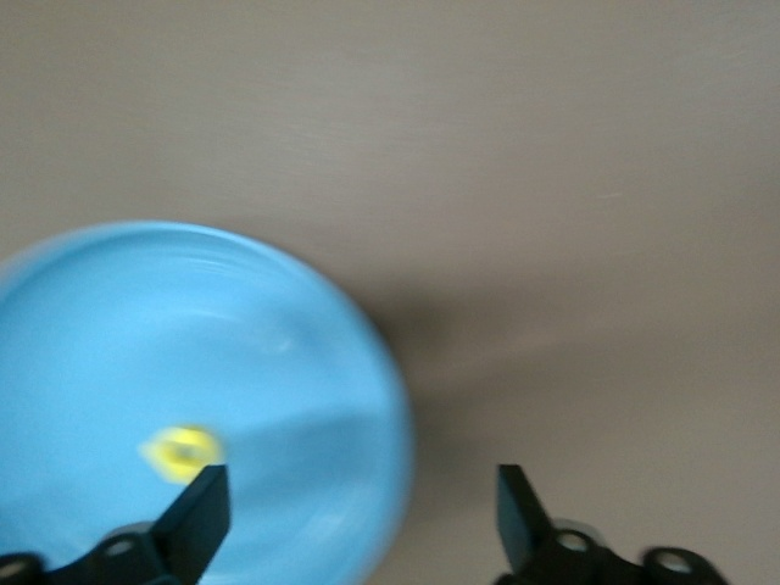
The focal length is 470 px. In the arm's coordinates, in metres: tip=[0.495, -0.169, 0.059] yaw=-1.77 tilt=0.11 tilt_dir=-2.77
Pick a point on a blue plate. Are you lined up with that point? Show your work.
Blue plate: pixel (148, 328)
Going straight down, the gripper lands at: (364, 413)
Offset right in the picture ≈ -0.097 m
Offset up in the picture ≈ 0.041 m
Picture right, in the arm's axes = (cos(yaw), sin(yaw)) = (cos(-1.77), sin(-1.77)) = (-0.198, -0.980)
Picture up, in the arm's axes = (-sin(yaw), cos(yaw)) = (0.980, -0.198)
Move = offset right × picture right + offset up × picture up = -0.097 × (-0.198, -0.980) + 0.041 × (0.980, -0.198) = (0.059, 0.087) m
Goal = tip + move = (0.495, -0.169) + (0.059, 0.087) = (0.554, -0.082) m
Distance to move = √(0.059² + 0.087²) = 0.105 m
Lined up (within 0.02 m)? 0.105 ≥ 0.02, so no
